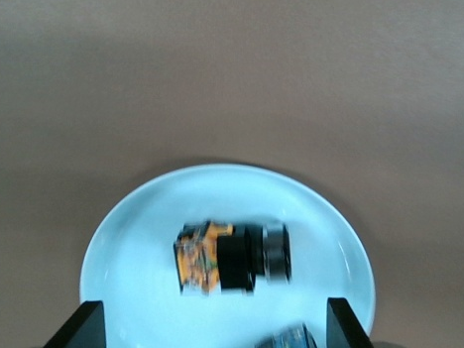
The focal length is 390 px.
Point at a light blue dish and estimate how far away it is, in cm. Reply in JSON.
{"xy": [165, 333], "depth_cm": 27.0}
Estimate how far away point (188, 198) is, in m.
0.24
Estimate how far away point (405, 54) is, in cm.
21.5
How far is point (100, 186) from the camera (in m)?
0.24
